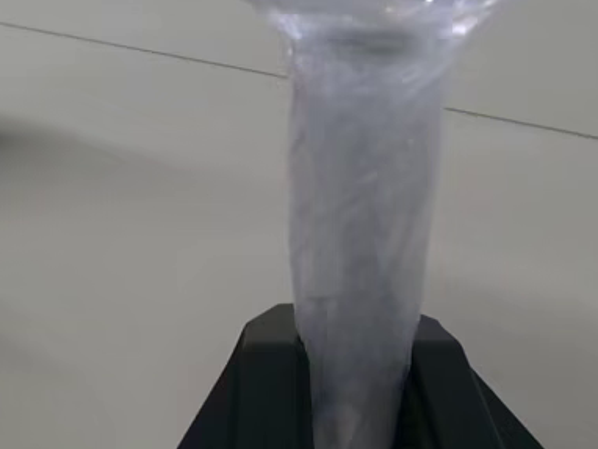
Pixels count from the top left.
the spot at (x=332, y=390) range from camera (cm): 7.3
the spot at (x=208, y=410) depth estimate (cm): 6.6
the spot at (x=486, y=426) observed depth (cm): 6.6
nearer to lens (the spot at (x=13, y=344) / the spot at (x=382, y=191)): spot at (x=382, y=191)
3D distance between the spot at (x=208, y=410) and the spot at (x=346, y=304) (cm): 1.9
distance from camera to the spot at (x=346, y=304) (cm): 6.9
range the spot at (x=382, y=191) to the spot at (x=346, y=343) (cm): 1.8
